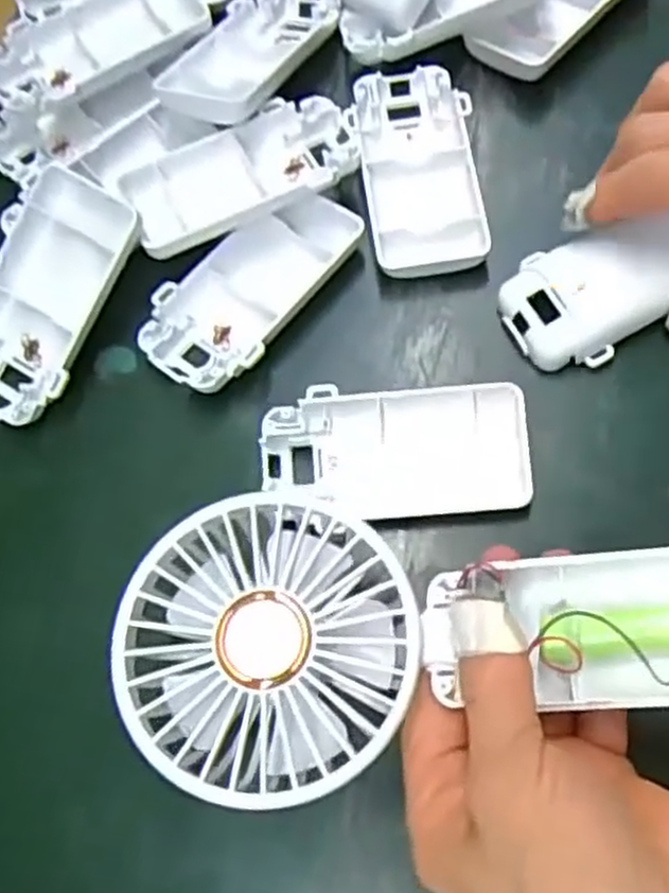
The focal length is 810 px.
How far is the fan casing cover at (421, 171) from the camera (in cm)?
33.8
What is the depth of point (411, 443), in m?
0.28
